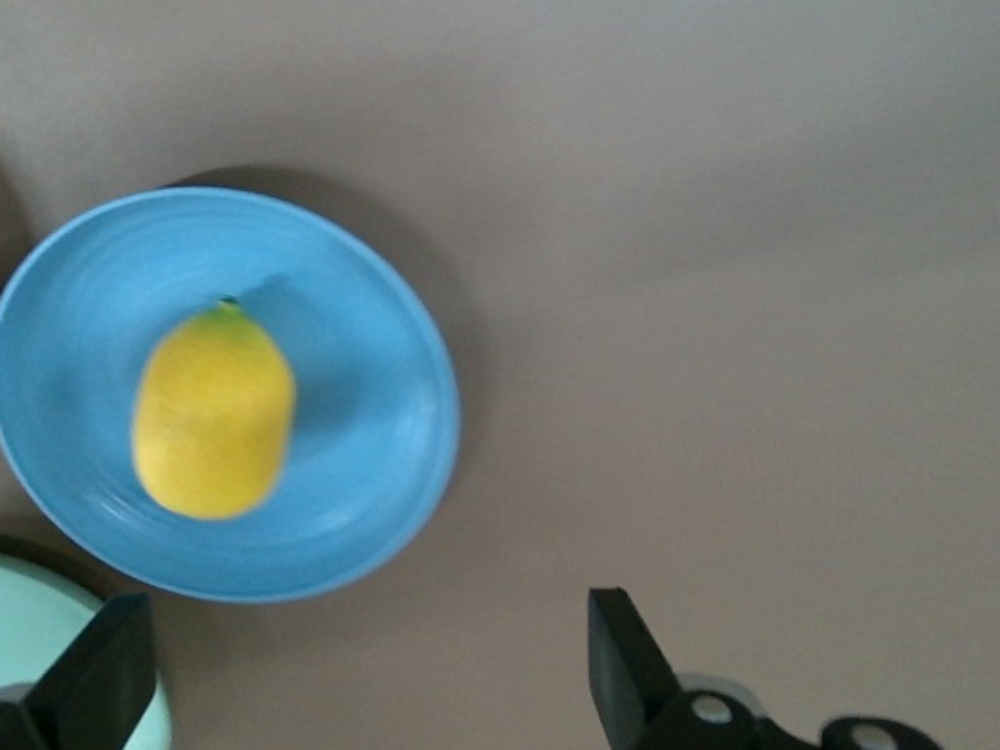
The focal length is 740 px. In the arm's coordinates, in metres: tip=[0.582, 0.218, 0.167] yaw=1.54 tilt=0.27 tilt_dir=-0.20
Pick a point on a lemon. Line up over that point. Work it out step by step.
Lemon: pixel (213, 414)
Spot straight below the gripper: (408, 336)
Error right in the picture: about -0.070 m
Error up in the picture: about -0.013 m
Picture right, in the arm's axes = (cos(yaw), sin(yaw)) = (cos(1.54), sin(1.54)) = (0.031, 1.000)
Picture up, in the arm's axes = (-sin(yaw), cos(yaw)) = (-1.000, 0.031)
Move = error right * picture right + error up * picture up = -0.070 * (0.031, 1.000) + (-0.013) * (-1.000, 0.031) = (0.011, -0.070) m
Goal = tip + move = (0.582, 0.218) + (0.011, -0.070) = (0.593, 0.148) m
Distance to move = sqrt(0.011^2 + (-0.070)^2) = 0.071 m
Already lined up (within 0.02 m)? 0.071 >= 0.02, so no
